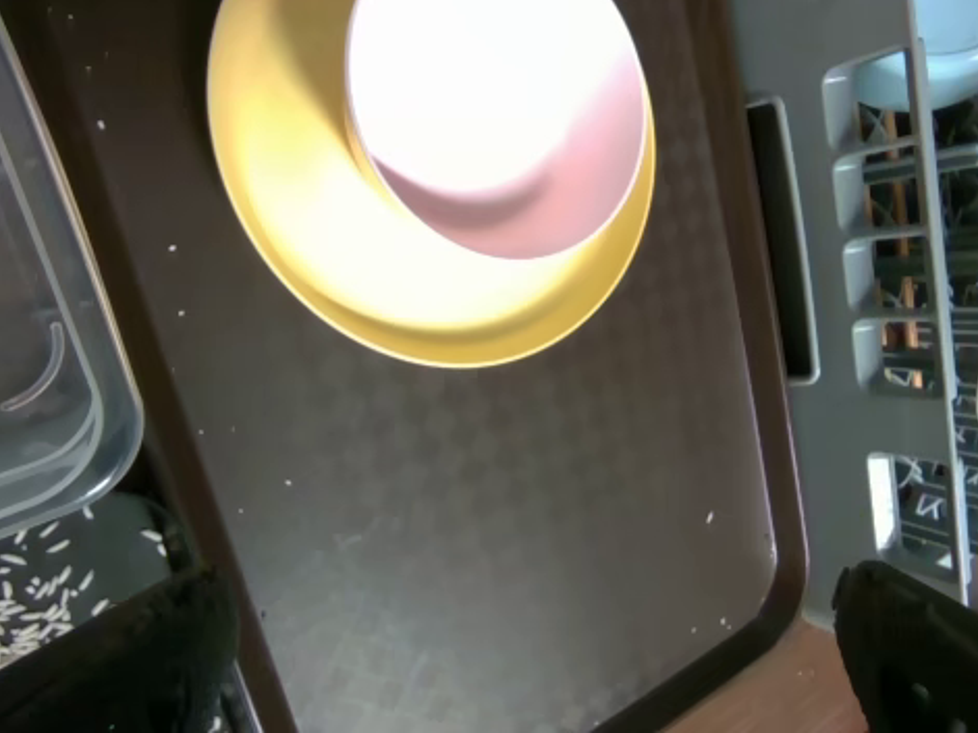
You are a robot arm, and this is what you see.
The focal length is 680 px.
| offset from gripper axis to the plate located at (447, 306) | left 1.4 inches / down 1.3 inches |
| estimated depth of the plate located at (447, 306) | 11.2 inches |
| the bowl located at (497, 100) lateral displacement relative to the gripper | left 0.6 inches |
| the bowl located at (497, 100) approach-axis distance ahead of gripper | 9.3 inches |
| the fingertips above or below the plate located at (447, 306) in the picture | below |
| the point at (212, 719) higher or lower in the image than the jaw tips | lower |
